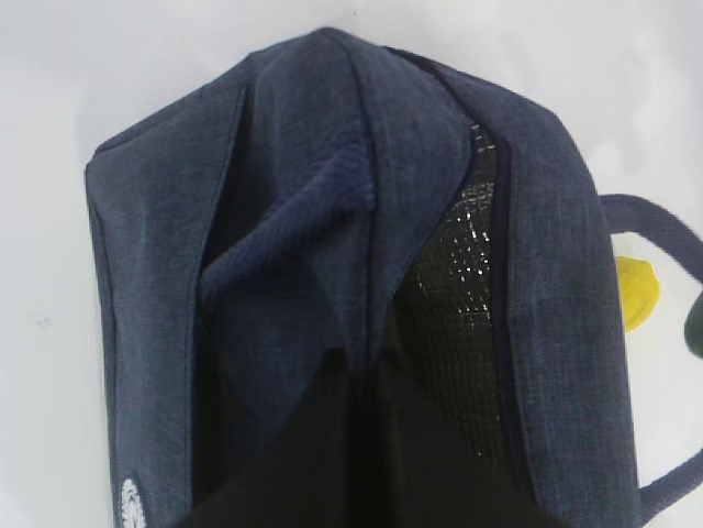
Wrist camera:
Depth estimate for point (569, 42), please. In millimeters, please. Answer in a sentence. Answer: From the viewpoint of this photo, point (569, 42) is 456 millimeters away.
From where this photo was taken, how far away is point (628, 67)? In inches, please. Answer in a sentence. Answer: Looking through the camera, point (628, 67) is about 18.7 inches away.
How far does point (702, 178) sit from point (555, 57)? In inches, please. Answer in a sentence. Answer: From point (555, 57) to point (702, 178) it is 7.0 inches.
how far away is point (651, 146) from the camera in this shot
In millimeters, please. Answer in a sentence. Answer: The camera is separated from point (651, 146) by 471 millimeters.
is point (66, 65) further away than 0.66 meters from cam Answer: no
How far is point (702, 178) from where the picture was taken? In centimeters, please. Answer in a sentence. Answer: In this image, the depth of point (702, 178) is roughly 48.5 centimeters.
